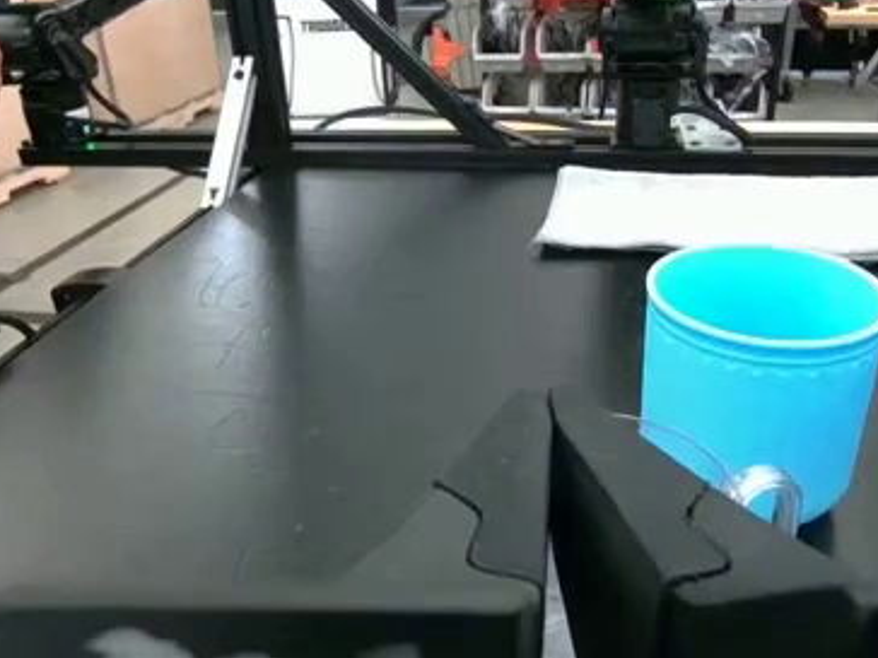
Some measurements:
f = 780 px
(1) What does the light-blue cup measure across?
Solution: about 79 mm
(2) Estimate depth: the light-blue cup.
Solution: about 328 mm
